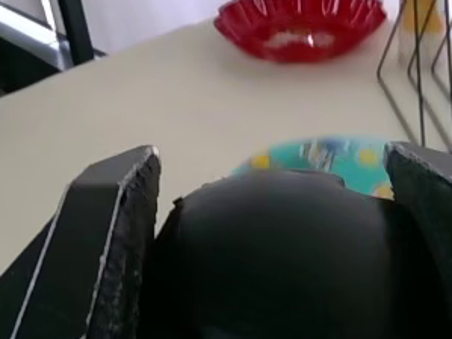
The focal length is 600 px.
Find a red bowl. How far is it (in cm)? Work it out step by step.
Pixel: (300, 24)
Edges: (215, 23), (380, 23)
Apparent span = 380 − 215 = 165 px
Real span ≈ 23.0 cm
Distance from the camera = focal length × real span ÷ apparent span = 600 × 23.0 ÷ 165 = 83.6 cm
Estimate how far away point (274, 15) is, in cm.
94.4
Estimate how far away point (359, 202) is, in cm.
8.2
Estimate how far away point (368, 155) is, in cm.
31.8
